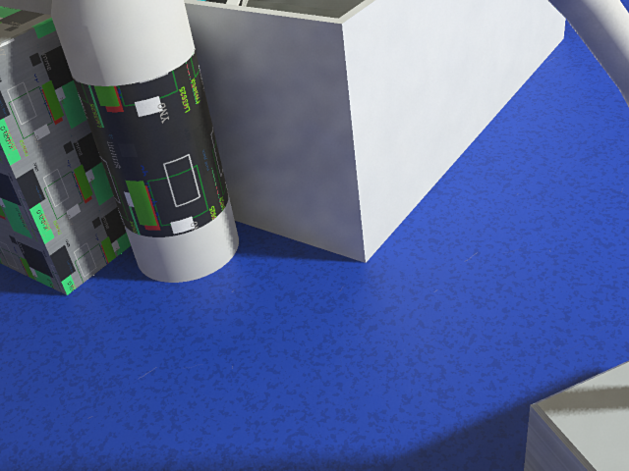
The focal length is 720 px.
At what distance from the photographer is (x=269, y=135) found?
47.7 cm

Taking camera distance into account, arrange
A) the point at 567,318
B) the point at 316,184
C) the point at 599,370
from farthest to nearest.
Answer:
the point at 316,184 > the point at 567,318 > the point at 599,370

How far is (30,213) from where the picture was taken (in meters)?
0.462

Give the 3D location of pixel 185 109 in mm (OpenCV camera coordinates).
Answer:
(-78, -77, 437)

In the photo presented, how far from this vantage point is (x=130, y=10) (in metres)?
0.391

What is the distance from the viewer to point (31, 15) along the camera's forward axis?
44.6 centimetres

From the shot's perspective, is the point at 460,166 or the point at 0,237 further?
the point at 460,166

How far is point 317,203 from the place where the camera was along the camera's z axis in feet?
1.601

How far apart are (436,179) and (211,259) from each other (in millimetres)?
187

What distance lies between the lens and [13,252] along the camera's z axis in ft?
1.696

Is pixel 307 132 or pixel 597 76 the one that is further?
pixel 597 76

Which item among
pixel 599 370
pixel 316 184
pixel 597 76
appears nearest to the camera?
pixel 599 370

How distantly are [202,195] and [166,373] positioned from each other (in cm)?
11.7

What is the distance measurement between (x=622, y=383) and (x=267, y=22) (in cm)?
27.1

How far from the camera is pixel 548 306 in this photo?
0.441 metres

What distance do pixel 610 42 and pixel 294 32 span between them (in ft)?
0.842

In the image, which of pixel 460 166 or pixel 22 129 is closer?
pixel 22 129

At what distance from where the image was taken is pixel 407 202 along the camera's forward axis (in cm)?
52.6

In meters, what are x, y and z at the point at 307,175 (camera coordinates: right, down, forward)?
(-0.005, -0.040, 0.478)

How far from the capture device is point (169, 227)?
1.552 ft

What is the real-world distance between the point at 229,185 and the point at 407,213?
13.3cm

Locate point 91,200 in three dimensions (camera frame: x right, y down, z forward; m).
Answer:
(-0.154, -0.024, 0.499)

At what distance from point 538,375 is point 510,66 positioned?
32.8cm
